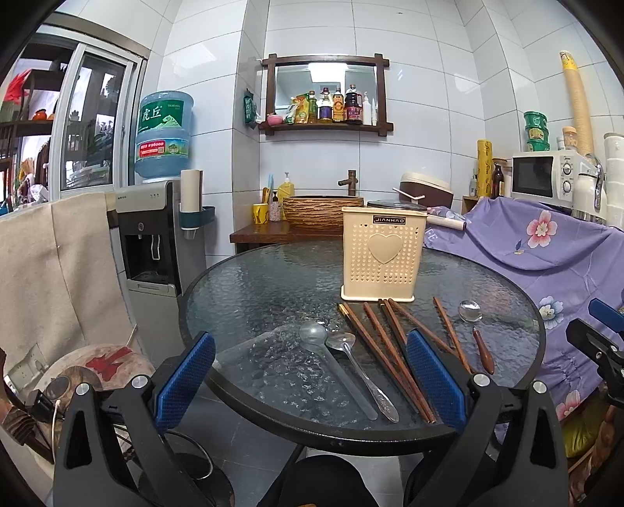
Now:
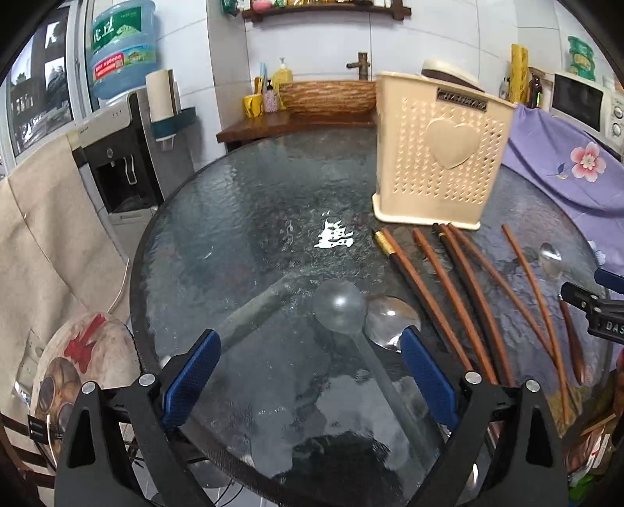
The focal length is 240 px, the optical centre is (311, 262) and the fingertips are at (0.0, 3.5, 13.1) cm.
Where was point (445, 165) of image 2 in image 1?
[382, 261]
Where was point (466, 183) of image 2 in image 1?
[398, 272]
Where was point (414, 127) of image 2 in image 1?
[361, 241]
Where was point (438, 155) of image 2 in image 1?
[376, 256]
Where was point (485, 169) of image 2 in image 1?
[410, 260]
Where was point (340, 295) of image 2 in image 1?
[312, 328]
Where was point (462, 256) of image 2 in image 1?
[393, 314]
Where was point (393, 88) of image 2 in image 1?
[348, 218]
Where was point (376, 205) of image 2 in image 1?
[342, 291]
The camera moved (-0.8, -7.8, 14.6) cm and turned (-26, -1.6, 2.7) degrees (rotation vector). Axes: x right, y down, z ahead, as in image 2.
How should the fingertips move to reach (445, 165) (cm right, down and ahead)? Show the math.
Match in image 1: (382, 261)
Lens distortion: too large to triangulate
Depth by eye ~ 19.1 cm
Right of the camera ~ 13.0 cm
Down from the camera ~ -9.3 cm
Offset = (right, down, depth) - fingertips = (13.0, -9.3, 19.1) - (0.0, 3.5, 13.1) = (13.0, -12.8, 6.0) cm
Between the fingers? no
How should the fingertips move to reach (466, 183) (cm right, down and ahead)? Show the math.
Match in image 1: (398, 272)
Lens distortion: too large to triangulate
Depth by eye ~ 20.1 cm
Right of the camera ~ 16.1 cm
Down from the camera ~ -8.1 cm
Offset = (right, down, depth) - fingertips = (16.1, -8.1, 20.1) - (0.0, 3.5, 13.1) = (16.1, -11.6, 7.0) cm
Between the fingers? no
